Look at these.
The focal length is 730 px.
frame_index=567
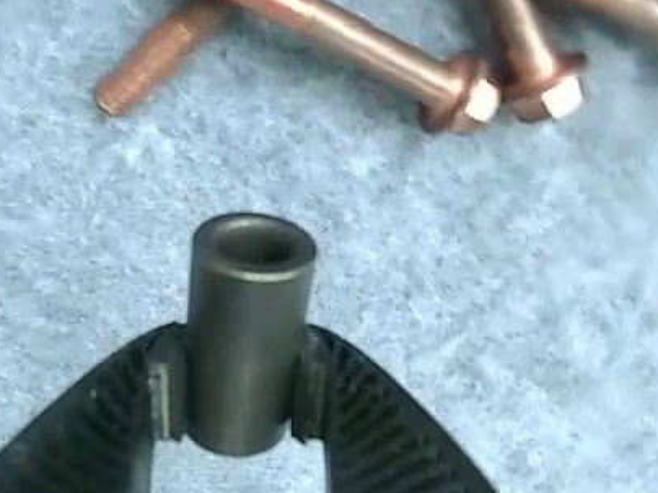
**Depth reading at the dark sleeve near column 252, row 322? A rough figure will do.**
about 105 mm

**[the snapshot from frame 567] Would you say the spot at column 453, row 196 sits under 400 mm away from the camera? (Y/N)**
Y

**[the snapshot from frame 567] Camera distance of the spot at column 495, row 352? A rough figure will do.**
about 202 mm

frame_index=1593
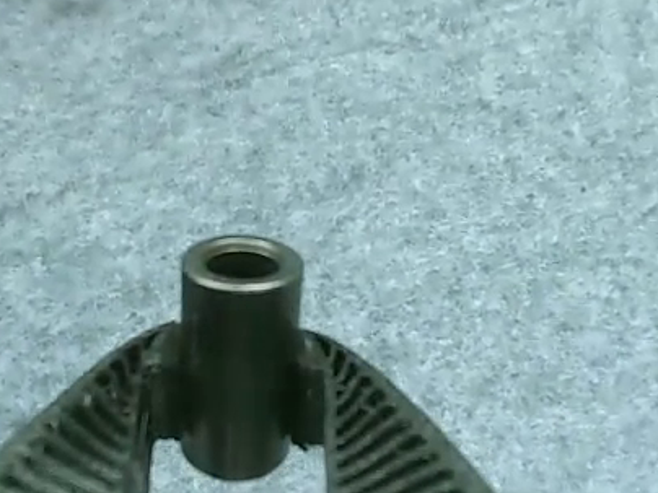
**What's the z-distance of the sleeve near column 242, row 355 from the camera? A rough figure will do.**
about 112 mm

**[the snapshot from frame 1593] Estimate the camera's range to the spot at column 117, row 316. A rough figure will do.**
about 197 mm

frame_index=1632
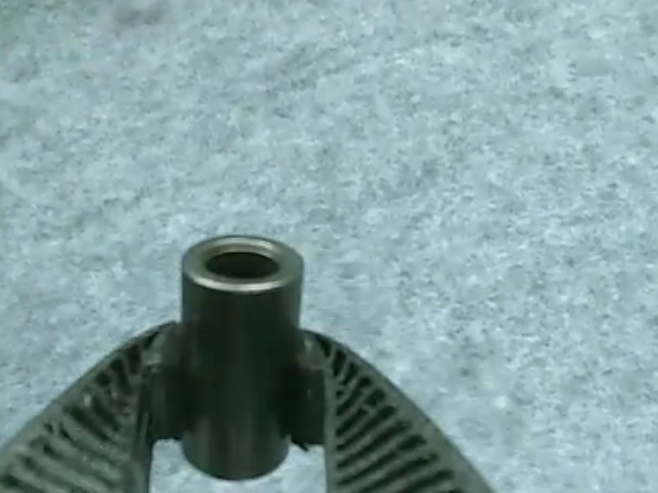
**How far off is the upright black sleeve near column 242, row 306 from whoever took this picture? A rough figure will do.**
about 109 mm

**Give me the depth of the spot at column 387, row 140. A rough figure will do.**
about 214 mm

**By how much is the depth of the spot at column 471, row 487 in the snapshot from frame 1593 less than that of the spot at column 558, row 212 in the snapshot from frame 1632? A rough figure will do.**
115 mm

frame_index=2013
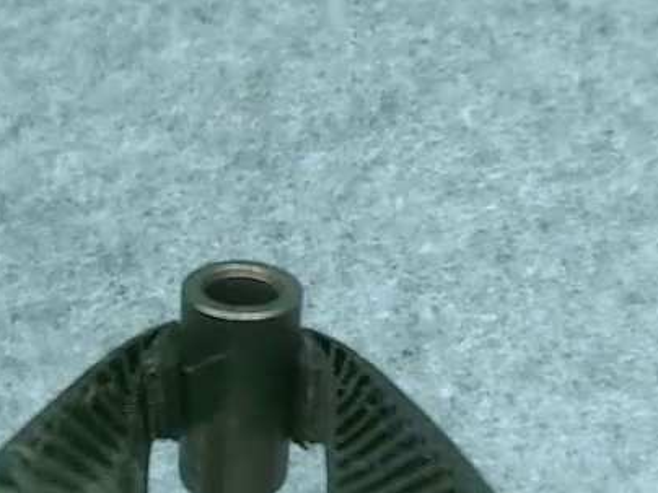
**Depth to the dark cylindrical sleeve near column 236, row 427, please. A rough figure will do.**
about 116 mm

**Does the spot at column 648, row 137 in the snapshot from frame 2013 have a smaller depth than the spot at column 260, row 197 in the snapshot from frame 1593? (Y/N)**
Y

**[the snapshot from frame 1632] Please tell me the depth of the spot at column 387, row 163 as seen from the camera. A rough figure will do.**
about 212 mm

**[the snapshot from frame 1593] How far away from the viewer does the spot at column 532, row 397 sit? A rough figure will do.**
about 200 mm

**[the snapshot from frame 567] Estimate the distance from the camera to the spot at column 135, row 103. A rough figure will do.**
about 162 mm

